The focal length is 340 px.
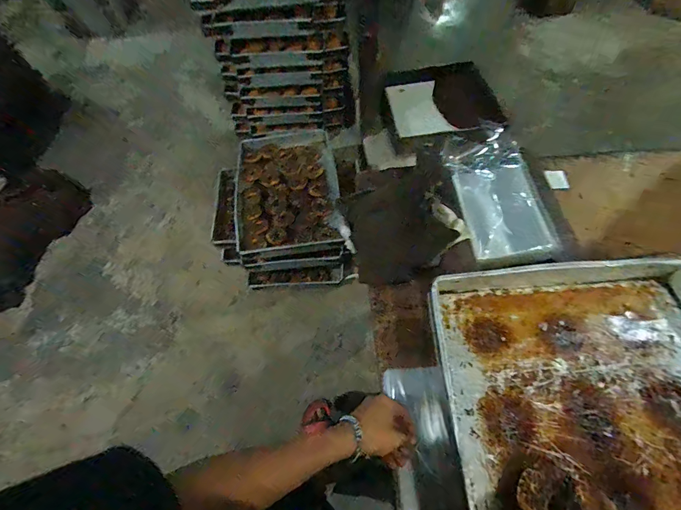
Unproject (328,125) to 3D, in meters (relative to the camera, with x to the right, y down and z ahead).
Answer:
(-0.063, -0.708, 1.859)

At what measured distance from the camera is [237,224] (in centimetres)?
132.0

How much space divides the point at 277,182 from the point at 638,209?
1185mm

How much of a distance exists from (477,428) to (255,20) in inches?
65.08

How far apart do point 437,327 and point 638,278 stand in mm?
352

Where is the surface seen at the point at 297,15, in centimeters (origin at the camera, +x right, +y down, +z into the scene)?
(-17.4, -96.9, 138.0)

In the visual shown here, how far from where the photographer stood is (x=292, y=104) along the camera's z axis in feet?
5.567

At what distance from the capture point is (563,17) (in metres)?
2.060

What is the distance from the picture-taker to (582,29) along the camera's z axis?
6.673 feet

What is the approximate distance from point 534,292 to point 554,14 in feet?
7.750

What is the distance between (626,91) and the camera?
2041 millimetres

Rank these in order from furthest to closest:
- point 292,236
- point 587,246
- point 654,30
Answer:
point 654,30 > point 292,236 > point 587,246

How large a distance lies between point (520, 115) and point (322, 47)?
4.827 ft

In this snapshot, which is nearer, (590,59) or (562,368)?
(562,368)

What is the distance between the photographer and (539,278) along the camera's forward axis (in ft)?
1.874

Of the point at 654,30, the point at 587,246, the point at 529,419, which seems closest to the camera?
the point at 529,419

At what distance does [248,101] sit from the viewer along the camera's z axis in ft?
5.515

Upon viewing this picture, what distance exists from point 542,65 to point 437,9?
78.9 cm

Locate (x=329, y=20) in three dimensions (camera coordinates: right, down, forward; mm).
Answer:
(-46, -969, 1410)

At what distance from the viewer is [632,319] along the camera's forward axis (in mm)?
527

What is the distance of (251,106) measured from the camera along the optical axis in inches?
67.31

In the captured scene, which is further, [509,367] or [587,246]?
[587,246]

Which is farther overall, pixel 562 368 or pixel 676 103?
pixel 676 103
